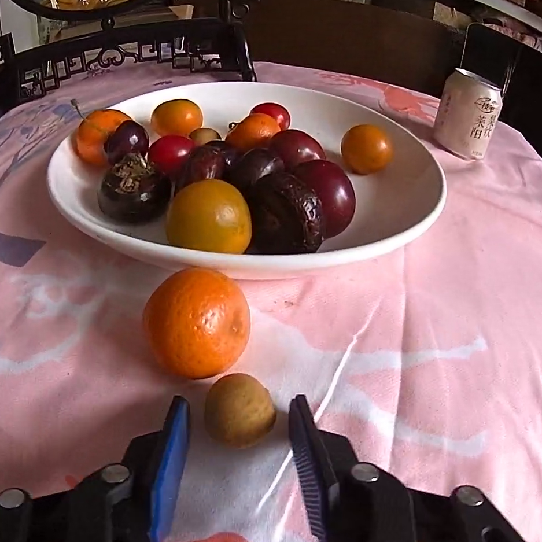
Q: If the camera image is displayed rotated a half-turn, which side, right or left, would the pale can located at (472, 121) be on relative to the longan located at (240, 410)?
A: left
Q: Which direction should the pale can located at (472, 121) be nudged, left or right, to bring it sideways toward the longan located at (240, 410) in the picture?
A: left
Q: Was the camera aimed too far left to have the pink cloth located at (449, 315) centred?
A: yes
